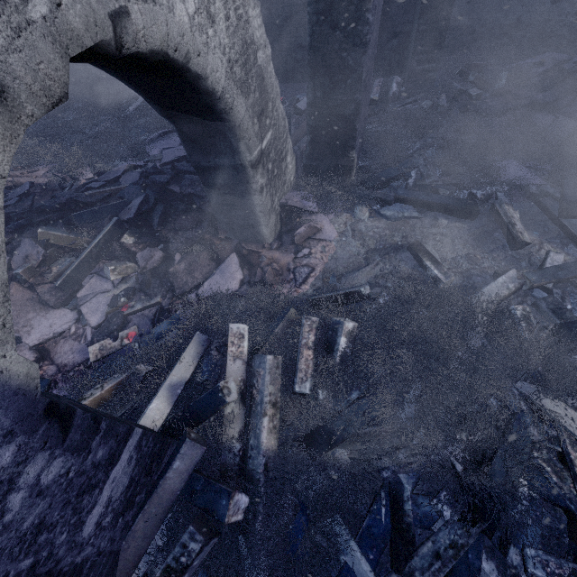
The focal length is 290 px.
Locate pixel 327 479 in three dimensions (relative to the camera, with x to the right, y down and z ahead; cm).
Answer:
(36, 176, 266)

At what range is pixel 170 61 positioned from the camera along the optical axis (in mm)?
2121

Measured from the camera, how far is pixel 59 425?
5.56 feet

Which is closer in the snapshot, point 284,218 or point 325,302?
point 325,302

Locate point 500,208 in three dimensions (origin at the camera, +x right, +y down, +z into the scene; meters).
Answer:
(3.20, -1.20, 4.35)

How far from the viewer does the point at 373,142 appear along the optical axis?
5508 millimetres

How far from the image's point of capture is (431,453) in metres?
2.69

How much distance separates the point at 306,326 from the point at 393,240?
2.13m

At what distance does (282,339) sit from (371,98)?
6.02 metres

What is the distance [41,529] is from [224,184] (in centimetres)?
351

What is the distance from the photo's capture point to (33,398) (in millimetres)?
1497

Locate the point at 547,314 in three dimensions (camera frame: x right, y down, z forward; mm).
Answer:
(3048, 302, 3393)

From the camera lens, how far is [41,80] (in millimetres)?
1325

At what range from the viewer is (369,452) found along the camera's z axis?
2.73 metres

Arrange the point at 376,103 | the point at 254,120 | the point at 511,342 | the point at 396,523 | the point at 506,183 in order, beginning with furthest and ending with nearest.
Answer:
1. the point at 376,103
2. the point at 506,183
3. the point at 254,120
4. the point at 511,342
5. the point at 396,523

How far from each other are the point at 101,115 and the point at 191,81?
23.7ft

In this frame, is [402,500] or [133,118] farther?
[133,118]

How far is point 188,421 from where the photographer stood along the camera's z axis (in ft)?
9.46

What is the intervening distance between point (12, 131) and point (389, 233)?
4301mm

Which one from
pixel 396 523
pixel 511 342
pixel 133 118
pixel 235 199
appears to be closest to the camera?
pixel 396 523

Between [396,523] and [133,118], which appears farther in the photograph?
[133,118]

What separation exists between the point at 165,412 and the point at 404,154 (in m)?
5.44

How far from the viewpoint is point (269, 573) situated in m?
2.37
